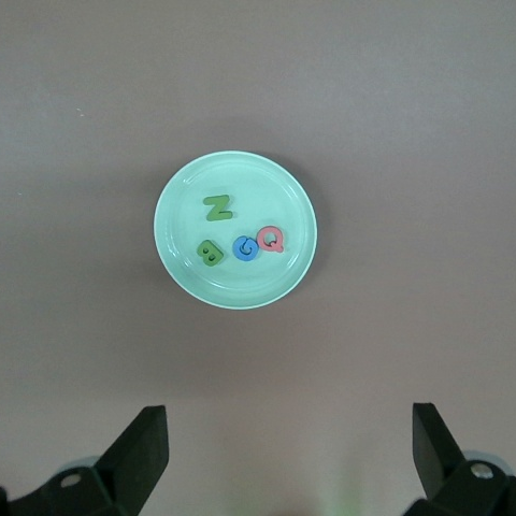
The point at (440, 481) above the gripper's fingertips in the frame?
no
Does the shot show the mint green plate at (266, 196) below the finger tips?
no
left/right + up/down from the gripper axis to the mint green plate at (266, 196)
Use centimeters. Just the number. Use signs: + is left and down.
(+4.9, -9.7)
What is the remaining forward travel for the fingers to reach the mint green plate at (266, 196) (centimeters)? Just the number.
36.9
